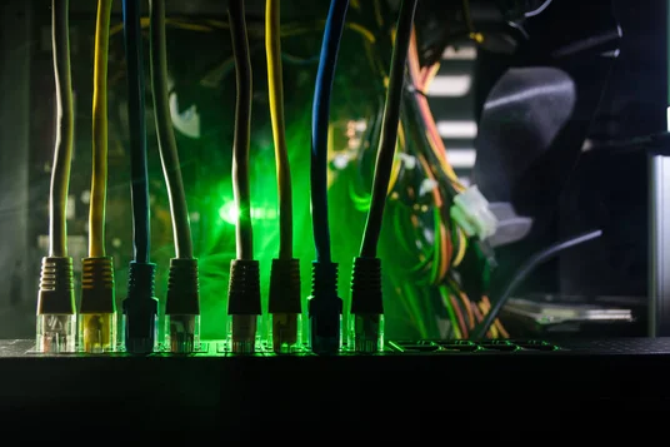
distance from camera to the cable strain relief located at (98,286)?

13.1 inches from the camera.

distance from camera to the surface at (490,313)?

14.8 inches or so.

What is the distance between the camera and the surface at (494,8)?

It's about 15.0 inches away.

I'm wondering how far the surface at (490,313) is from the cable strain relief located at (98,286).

About 5.8 inches, straight-line.

